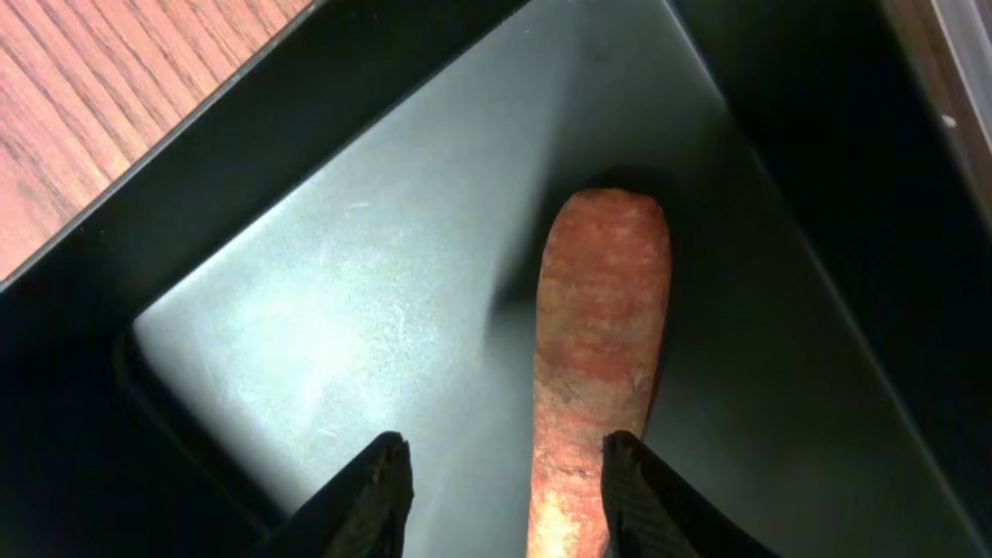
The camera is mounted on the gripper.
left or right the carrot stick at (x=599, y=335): Right
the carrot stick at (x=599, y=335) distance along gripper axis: 1.3 cm
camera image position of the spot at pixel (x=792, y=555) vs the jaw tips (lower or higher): Lower
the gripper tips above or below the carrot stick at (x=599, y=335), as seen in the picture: Below
